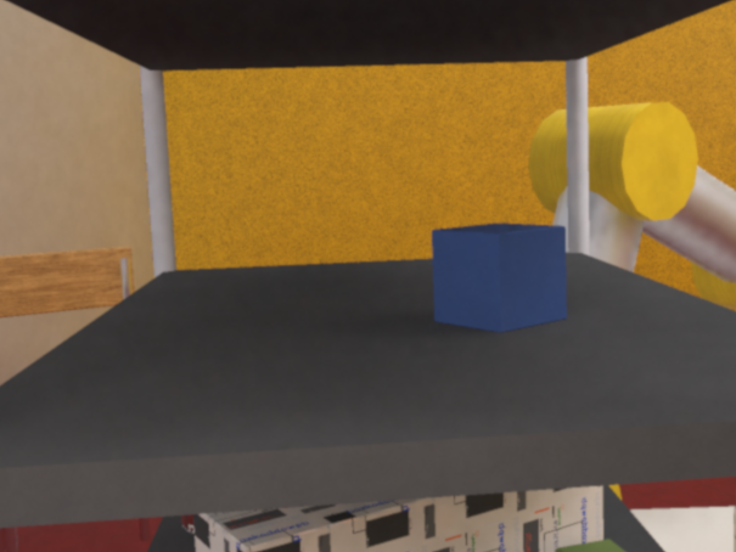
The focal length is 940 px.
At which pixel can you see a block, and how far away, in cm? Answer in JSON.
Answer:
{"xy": [499, 276], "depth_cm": 41.4}

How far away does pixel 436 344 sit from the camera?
39.9cm

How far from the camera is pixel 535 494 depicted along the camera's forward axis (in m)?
0.52

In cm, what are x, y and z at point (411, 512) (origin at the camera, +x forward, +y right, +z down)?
(47.3, 2.2, 11.9)

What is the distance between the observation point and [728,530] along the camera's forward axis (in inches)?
40.42

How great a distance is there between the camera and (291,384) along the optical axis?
0.34m

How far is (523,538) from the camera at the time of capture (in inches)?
20.19

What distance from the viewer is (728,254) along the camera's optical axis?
927mm

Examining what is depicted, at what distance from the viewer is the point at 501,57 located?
67.3cm

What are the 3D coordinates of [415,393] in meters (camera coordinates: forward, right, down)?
(0.320, 0.016, 0.040)

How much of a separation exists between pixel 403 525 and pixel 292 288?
0.18 meters

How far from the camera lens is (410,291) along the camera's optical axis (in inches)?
21.98
